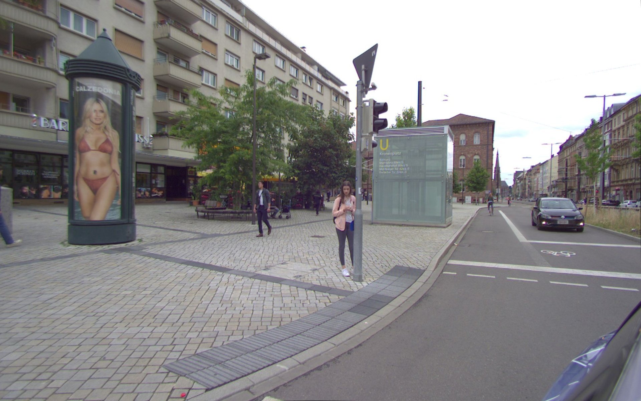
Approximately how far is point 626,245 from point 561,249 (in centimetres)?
261

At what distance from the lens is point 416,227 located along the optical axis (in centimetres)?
1450

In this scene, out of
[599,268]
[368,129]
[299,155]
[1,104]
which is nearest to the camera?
[368,129]

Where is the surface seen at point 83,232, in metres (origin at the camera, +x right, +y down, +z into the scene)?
(-5.67, 0.84, 8.09)

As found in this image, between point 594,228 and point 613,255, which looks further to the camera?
point 594,228

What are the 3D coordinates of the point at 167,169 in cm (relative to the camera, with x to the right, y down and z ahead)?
(-1405, -245, 3129)

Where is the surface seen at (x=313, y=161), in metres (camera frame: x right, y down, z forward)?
(-0.21, -2.43, 23.85)

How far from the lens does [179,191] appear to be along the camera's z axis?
32.0 m

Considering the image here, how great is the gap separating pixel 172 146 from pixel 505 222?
2335 cm

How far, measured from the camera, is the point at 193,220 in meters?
14.7

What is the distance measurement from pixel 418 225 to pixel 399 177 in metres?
2.27

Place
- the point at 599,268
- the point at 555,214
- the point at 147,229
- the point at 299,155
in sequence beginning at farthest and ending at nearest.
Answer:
1. the point at 299,155
2. the point at 555,214
3. the point at 147,229
4. the point at 599,268

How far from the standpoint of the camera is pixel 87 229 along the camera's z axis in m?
8.12

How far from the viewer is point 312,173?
24.8m

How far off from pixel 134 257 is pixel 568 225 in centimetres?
1623

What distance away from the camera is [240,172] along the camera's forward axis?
1698cm

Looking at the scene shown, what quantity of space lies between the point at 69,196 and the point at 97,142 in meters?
1.47

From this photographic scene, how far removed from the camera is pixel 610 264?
24.2 ft

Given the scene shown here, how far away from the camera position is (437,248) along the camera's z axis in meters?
9.02

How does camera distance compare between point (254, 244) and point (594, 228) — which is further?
point (594, 228)

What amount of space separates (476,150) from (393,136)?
62867 millimetres

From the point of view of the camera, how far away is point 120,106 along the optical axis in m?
8.52

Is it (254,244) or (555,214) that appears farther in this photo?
(555,214)
